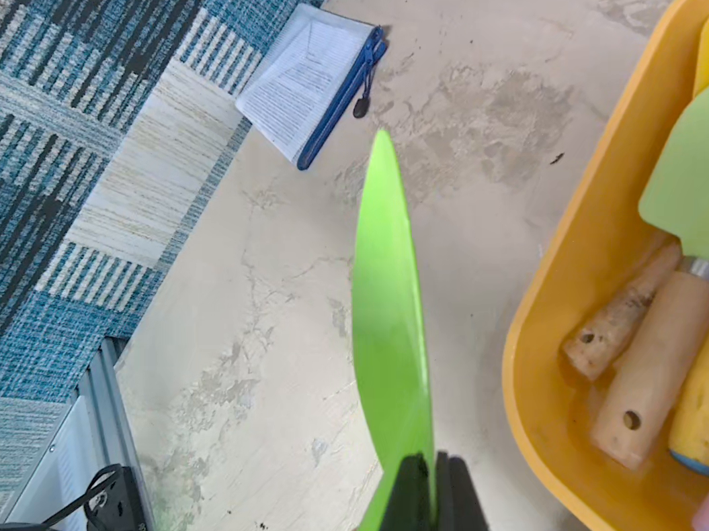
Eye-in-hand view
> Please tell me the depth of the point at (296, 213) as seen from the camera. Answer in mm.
approx. 487mm
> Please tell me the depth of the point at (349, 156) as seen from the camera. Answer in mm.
approx. 453mm
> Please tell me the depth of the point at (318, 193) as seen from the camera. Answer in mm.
approx. 468mm
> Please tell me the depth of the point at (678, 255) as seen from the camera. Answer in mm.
approx. 193mm
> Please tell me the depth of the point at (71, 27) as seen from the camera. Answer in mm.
approx. 553mm
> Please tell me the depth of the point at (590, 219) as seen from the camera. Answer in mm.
approx. 198mm
